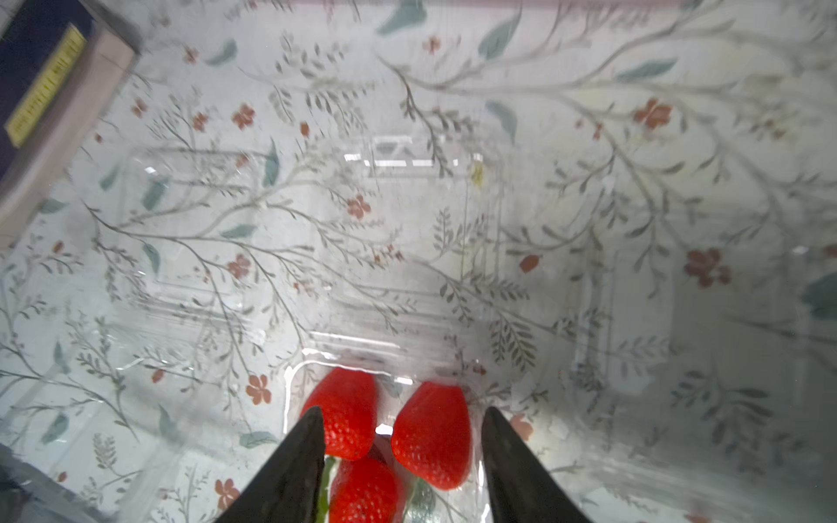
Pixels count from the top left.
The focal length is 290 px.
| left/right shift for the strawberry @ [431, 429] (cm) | right 1.1 |
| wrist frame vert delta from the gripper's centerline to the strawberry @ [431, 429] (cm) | down 3.4 |
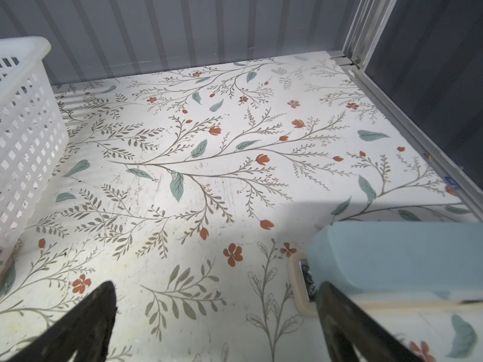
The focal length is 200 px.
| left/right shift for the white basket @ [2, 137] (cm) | left 18.0 |
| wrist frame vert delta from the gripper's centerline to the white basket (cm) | up 4.0 |
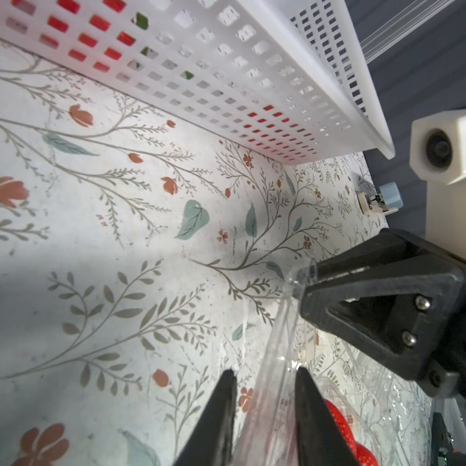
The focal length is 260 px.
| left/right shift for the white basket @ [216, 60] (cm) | left 2.3 |
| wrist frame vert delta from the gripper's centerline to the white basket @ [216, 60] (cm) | up 10.1 |
